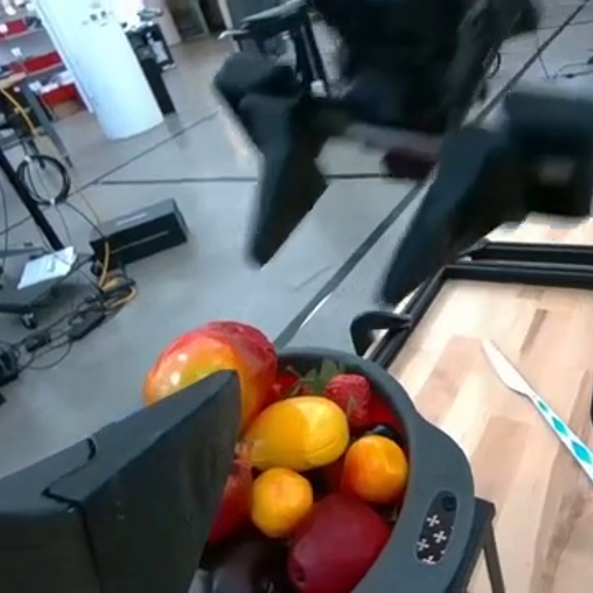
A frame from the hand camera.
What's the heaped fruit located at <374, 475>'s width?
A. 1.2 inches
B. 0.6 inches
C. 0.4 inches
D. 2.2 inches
A
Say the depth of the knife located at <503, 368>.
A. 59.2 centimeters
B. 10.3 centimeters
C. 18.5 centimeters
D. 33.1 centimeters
A
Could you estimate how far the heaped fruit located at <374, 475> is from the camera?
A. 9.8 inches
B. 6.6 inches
A
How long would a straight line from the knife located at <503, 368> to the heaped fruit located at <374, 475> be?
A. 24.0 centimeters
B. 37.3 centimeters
B
